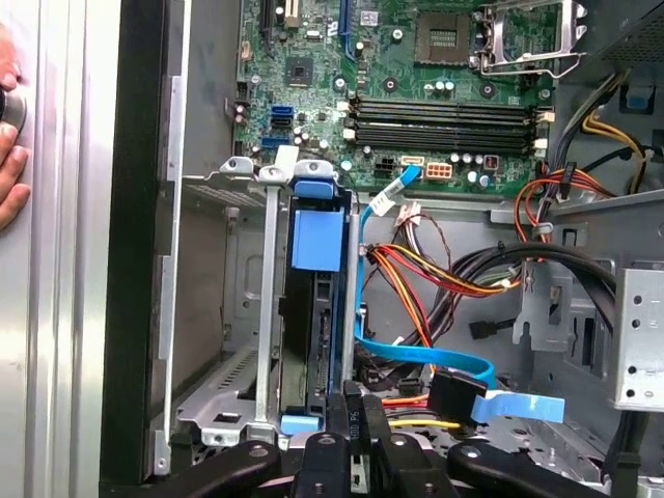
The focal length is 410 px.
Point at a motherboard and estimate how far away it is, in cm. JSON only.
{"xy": [375, 85], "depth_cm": 32.0}
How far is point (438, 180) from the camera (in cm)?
31.5
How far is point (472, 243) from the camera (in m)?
0.332
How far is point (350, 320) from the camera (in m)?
0.194
